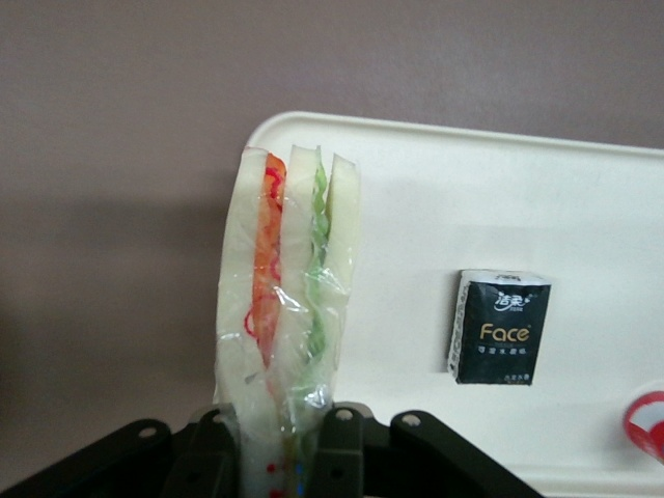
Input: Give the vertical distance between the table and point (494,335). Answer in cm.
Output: 2.5 centimeters
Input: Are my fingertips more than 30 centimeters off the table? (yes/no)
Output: no
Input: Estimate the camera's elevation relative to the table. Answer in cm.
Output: 26.9 centimeters
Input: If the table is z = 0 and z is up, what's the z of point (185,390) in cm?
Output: 0.0 centimeters
